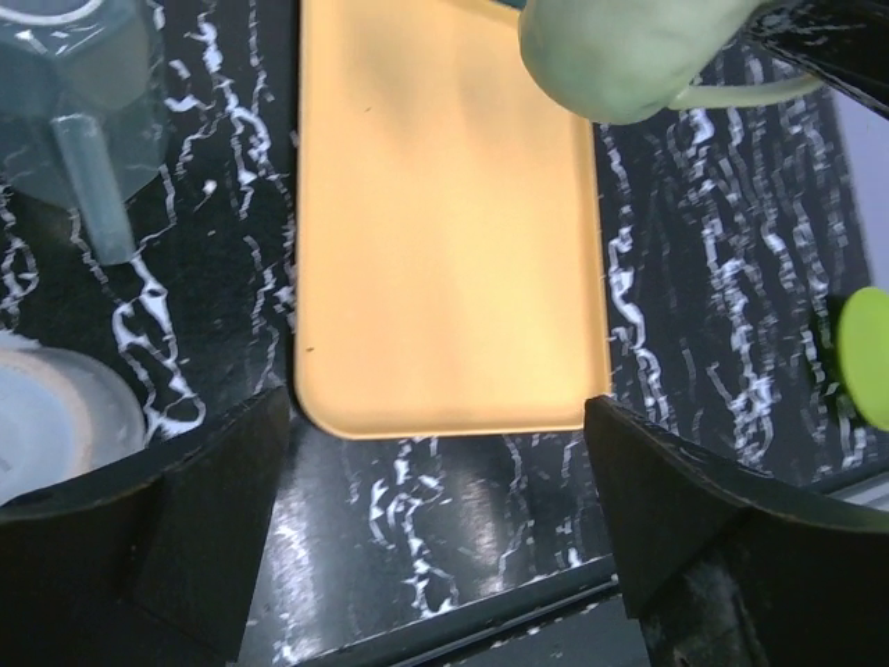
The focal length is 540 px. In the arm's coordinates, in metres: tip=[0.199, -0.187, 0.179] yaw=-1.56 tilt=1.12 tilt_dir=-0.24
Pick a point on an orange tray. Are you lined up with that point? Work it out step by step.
Orange tray: pixel (452, 299)
Where the gripper would land if it went straight down: (298, 424)
Offset right in the image ~ 0.092 m
Offset up in the image ~ 0.082 m
Image right, in the arm's axes = (cos(yaw), sin(yaw)) = (cos(-1.56), sin(-1.56)) = (0.011, -1.000)
Image up, in the arm's axes = (-sin(yaw), cos(yaw)) = (1.000, 0.011)
Move = offset right * image right + offset up * image up = 0.092 * (0.011, -1.000) + 0.082 * (1.000, 0.011) = (0.083, -0.091) m
Goal = tip + move = (0.199, -0.187) + (0.083, -0.091) = (0.282, -0.278) m
Distance to move = sqrt(0.083**2 + (-0.091)**2) = 0.123 m
Lined up (within 0.02 m)? 0.123 >= 0.02, so no
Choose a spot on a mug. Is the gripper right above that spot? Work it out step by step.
Mug: pixel (618, 61)
Where the gripper would land if it went straight down: (298, 424)
Offset right in the image ~ 0.073 m
Offset up in the image ~ 0.134 m
Image right, in the arm's axes = (cos(yaw), sin(yaw)) = (cos(-1.56), sin(-1.56)) = (0.011, -1.000)
Image up, in the arm's axes = (-sin(yaw), cos(yaw)) = (1.000, 0.011)
Move = offset right * image right + offset up * image up = 0.073 * (0.011, -1.000) + 0.134 * (1.000, 0.011) = (0.135, -0.072) m
Goal = tip + move = (0.199, -0.187) + (0.135, -0.072) = (0.334, -0.259) m
Distance to move = sqrt(0.135**2 + (-0.072)**2) = 0.153 m
Lined up (within 0.02 m)? 0.153 >= 0.02, so no
